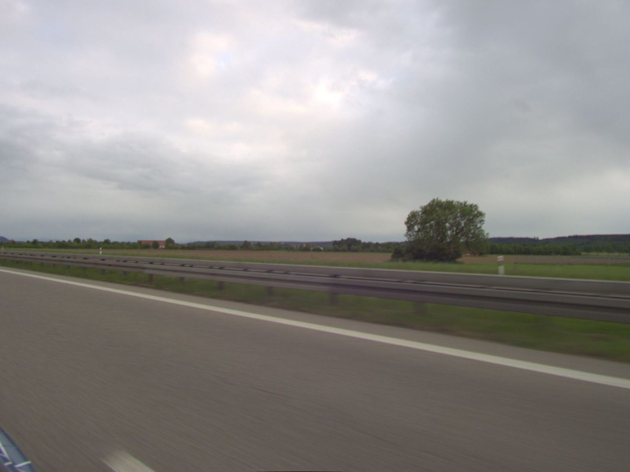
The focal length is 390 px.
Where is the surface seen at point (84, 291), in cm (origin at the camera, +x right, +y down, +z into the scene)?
(-678, 159, 1133)

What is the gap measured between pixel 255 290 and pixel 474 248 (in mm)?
71774

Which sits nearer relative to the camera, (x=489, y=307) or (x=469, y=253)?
(x=489, y=307)

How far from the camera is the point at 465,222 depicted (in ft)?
242

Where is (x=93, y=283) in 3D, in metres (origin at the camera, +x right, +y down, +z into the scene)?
(-8.06, 1.66, 14.09)

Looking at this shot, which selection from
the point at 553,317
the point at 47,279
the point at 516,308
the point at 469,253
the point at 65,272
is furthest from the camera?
the point at 469,253

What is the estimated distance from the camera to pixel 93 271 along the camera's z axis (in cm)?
1722

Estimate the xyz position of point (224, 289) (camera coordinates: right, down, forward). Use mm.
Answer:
(-2557, 1482, 11066)

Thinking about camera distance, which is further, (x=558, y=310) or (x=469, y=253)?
(x=469, y=253)

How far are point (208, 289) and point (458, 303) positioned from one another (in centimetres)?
718

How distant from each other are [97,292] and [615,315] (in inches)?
474

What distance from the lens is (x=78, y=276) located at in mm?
15820

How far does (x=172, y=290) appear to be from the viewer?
443 inches

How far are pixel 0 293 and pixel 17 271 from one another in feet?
34.5

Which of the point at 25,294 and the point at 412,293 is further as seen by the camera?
the point at 25,294

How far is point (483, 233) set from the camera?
74981mm

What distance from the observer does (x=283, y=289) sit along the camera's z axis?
962cm

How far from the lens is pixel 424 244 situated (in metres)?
75.4

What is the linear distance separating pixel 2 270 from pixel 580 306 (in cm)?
2490

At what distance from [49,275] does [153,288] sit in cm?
902

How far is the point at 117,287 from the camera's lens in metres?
12.5

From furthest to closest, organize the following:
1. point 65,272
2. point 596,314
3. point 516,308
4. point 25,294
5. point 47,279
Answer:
point 65,272 > point 47,279 > point 25,294 > point 516,308 > point 596,314

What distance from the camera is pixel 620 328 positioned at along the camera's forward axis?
235 inches
